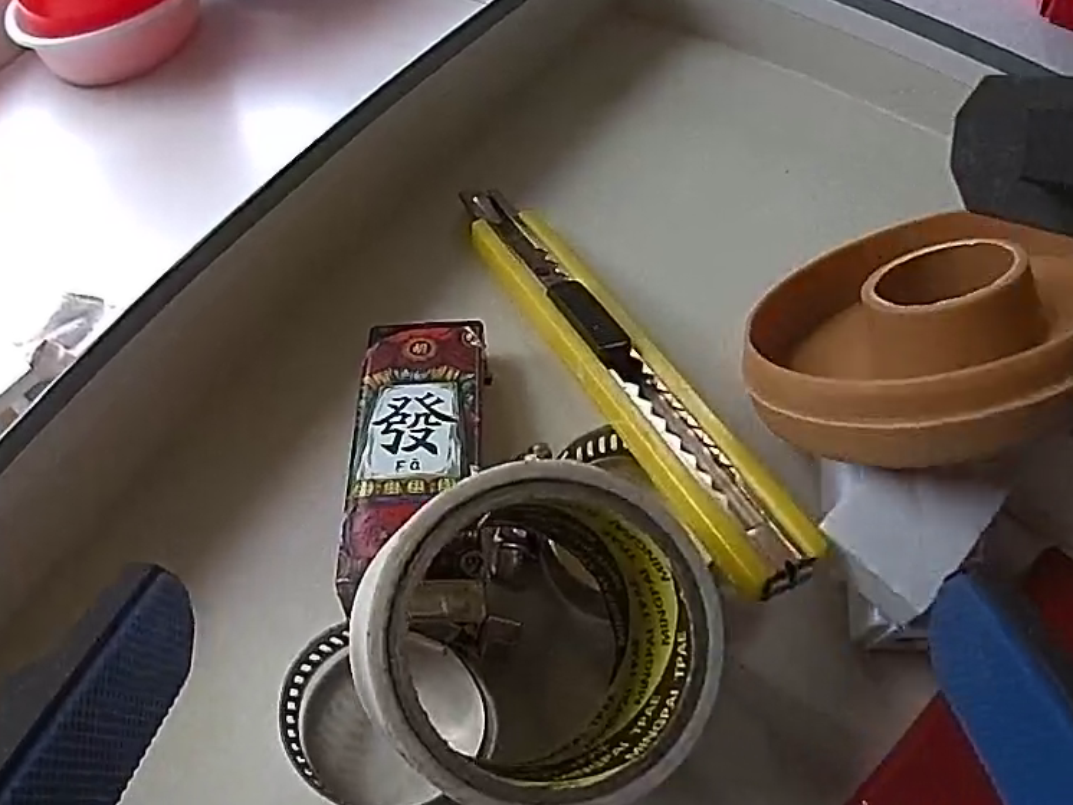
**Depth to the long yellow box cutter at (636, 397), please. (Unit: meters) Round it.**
0.16 m.

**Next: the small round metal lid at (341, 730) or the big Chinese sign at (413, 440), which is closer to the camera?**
The small round metal lid.

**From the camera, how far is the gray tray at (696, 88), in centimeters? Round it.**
25 cm.

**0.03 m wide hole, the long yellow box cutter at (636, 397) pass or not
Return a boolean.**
True

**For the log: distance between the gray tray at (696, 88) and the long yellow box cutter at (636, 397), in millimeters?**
124 mm.

